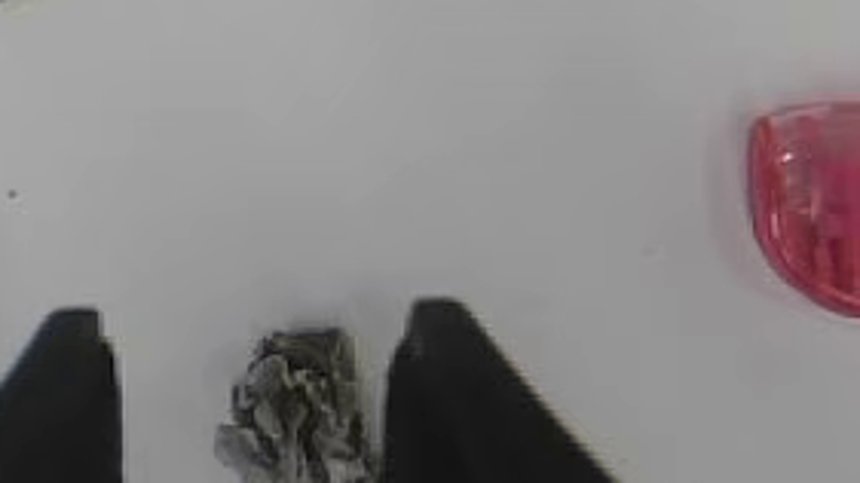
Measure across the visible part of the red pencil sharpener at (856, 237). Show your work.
Physical size ≈ 4.1 cm
Endpoints: (856, 102), (856, 316)
Size in the image = 316 - 102 = 214 px
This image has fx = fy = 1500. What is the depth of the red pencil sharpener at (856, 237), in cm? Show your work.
Distance = focal length × physical size / size in the image = 1500 × 4.1 / 214 = 28.7 cm
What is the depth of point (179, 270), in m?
0.322
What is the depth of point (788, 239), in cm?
28.8
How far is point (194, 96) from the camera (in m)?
0.323
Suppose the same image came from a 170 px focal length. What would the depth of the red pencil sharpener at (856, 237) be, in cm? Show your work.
Distance = focal length × physical size / size in the image = 170 × 4.1 / 214 = 3.3 cm
